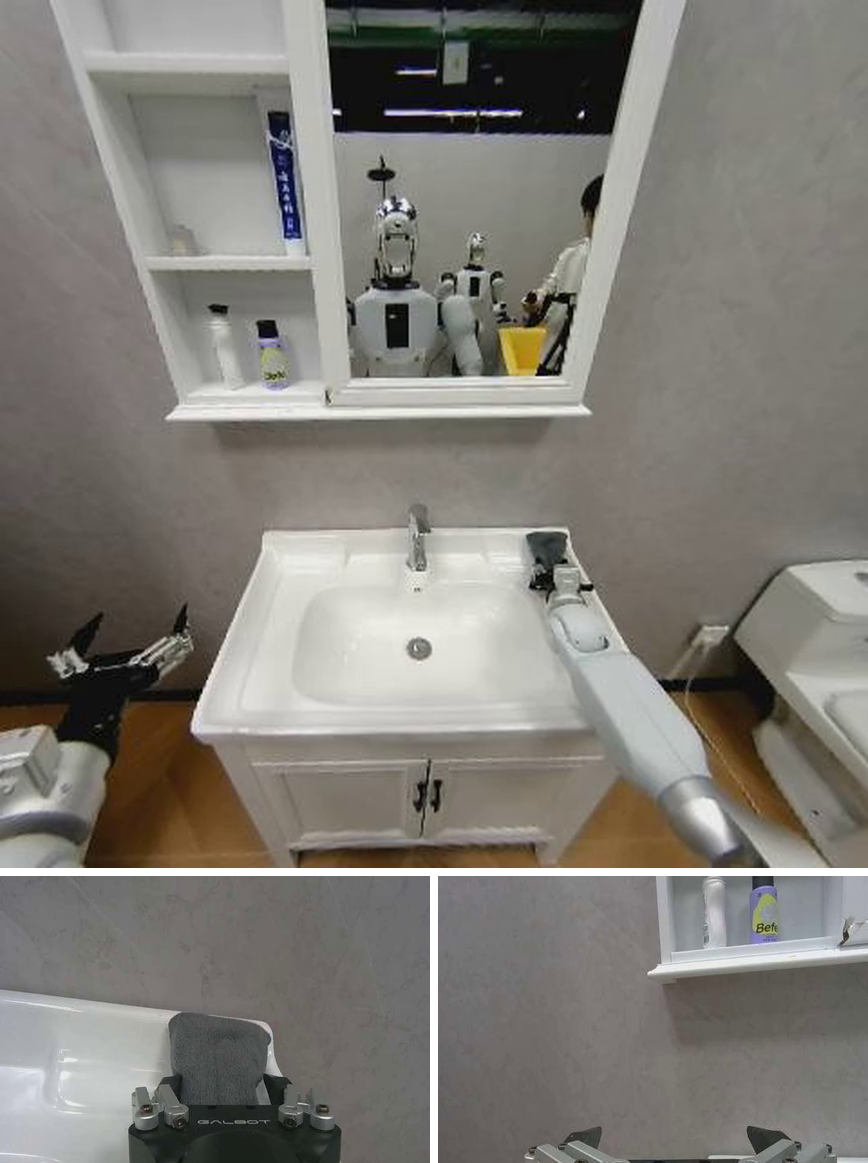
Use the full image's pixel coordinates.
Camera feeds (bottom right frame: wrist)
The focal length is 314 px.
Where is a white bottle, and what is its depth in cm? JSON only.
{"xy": [714, 907], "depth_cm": 53.1}
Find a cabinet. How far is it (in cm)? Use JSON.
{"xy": [752, 961], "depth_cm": 48.4}
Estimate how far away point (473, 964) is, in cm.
71.7
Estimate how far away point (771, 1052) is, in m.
0.622
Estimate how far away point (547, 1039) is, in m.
0.713
